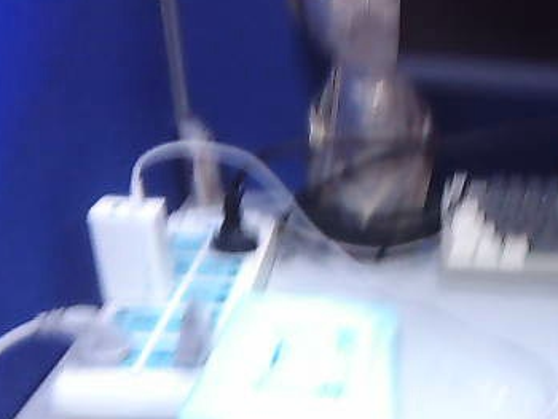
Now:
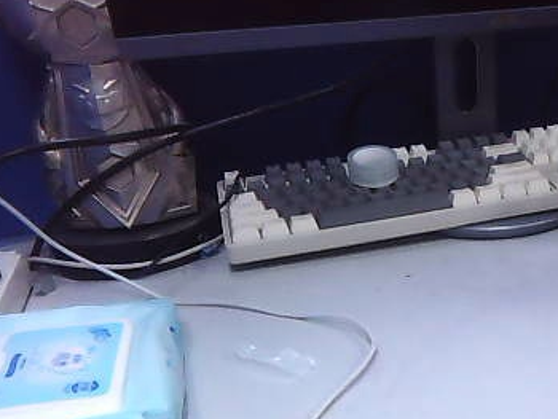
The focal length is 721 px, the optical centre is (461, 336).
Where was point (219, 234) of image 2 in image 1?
[437, 232]
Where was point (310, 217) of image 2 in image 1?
[523, 238]
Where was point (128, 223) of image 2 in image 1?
[367, 210]
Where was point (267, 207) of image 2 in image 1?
[485, 219]
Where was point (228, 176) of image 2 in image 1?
[457, 177]
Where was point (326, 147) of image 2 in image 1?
[548, 163]
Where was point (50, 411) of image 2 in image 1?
[304, 409]
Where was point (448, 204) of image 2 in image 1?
out of view
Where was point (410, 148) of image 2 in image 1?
out of view
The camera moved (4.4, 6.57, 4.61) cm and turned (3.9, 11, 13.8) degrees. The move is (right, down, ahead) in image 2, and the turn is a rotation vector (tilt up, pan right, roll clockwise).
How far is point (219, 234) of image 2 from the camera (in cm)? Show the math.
Same point in image 1: (437, 232)
Lens distortion: small
With the camera's turn undone = (437, 232) rotated by (-3.9, -11, -13.8) degrees = (279, 305)
Disparity in y = 305 − 234 = 71 px
Pixels from centre = 305 − 336 = -31 px
Depth = (focal length × move down − pixels from centre × move ahead) / disparity = (721 × 6.57 − (-31) × 4.61) / 71 = (4736.97 − (-142.91)) / 71 = 4879.88 / 71 = 68.7 cm
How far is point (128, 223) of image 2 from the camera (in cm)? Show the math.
Same point in image 1: (367, 210)
Lens distortion: small
With the camera's turn undone = (367, 210) rotated by (-3.9, -11, -13.8) degrees = (200, 299)
Disparity in y = 299 − 223 = 76 px
Pixels from centre = 299 − 336 = -37 px
Depth = (focal length × move down − pixels from centre × move ahead) / disparity = (721 × 6.57 − (-37) × 4.61) / 76 = (4736.97 − (-170.57)) / 76 = 4907.54 / 76 = 64.6 cm
